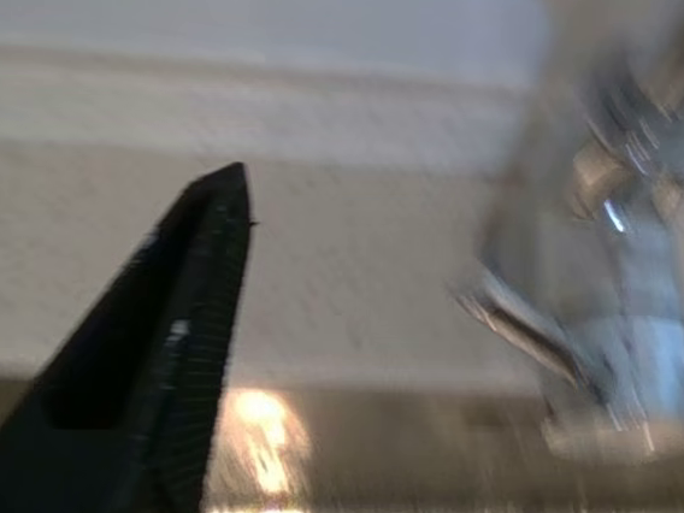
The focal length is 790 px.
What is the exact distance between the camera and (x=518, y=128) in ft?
1.074

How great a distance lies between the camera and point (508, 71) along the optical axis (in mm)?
297

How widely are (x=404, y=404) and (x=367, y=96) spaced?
129 millimetres

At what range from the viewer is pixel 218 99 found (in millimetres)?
318

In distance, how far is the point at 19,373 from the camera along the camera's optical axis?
0.310 m

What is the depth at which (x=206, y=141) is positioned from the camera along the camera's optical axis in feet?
1.115

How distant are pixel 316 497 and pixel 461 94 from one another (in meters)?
0.269

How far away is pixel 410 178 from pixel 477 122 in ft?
0.138

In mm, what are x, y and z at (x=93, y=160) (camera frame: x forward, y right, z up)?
(343, -104, 41)

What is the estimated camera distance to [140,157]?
1.133ft

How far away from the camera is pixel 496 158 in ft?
1.134

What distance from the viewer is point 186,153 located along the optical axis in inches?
13.66

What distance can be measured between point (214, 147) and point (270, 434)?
132 mm

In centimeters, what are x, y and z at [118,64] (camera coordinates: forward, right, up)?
(30.3, -8.3, 7.3)

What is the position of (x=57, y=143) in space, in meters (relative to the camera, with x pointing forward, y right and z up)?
(0.343, -0.119, 0.048)

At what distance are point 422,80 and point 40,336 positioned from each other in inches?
6.96

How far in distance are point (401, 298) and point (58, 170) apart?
15.3 cm

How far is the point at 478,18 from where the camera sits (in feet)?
0.894
